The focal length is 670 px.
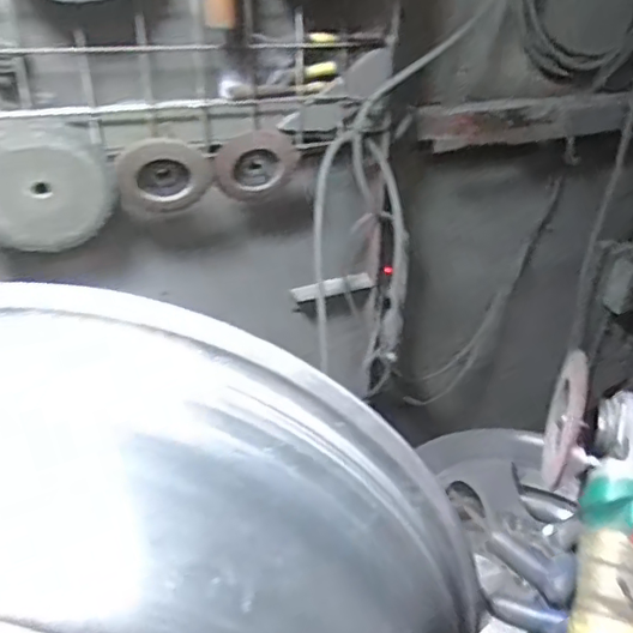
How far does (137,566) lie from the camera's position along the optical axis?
0.946 ft

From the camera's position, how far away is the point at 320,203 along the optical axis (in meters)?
0.763

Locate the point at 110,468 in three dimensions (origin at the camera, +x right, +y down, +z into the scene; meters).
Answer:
(-0.094, 0.071, 0.323)

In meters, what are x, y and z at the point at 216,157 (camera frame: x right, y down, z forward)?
(-0.100, -0.162, 0.706)

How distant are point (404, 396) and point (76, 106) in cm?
68.4

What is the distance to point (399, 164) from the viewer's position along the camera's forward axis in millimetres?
911

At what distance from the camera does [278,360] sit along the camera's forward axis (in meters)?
0.391

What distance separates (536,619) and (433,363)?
0.704 metres

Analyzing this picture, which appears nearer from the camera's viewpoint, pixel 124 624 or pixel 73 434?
pixel 124 624

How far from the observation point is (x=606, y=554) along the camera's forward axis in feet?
1.265

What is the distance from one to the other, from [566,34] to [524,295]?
0.421m

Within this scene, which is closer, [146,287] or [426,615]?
[426,615]

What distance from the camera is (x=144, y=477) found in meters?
0.322

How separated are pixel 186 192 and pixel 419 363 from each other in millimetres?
565

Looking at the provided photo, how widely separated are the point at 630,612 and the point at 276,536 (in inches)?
8.23

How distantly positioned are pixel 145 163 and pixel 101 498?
1.430ft

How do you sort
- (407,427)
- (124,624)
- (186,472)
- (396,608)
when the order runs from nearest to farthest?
(124,624) < (186,472) < (396,608) < (407,427)

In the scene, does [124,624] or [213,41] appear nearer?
[124,624]

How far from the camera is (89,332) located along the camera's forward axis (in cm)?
37.2

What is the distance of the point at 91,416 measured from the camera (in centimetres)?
34.0

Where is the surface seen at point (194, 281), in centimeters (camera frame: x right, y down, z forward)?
(-14.4, -4.2, 83.1)

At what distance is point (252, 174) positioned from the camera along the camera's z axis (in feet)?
2.390

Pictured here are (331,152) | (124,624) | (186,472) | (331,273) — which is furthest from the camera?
(331,273)
